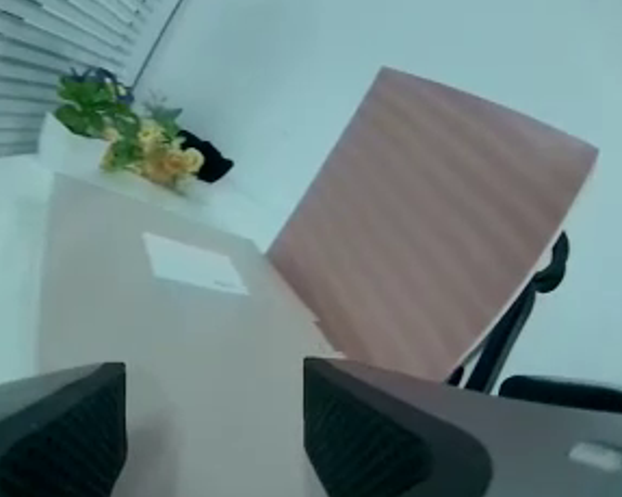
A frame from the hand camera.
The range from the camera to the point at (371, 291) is 32.9cm.
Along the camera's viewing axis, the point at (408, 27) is 78.2cm out.
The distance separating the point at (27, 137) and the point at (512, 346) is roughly 99.3cm.
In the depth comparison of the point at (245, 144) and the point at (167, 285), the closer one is the point at (167, 285).
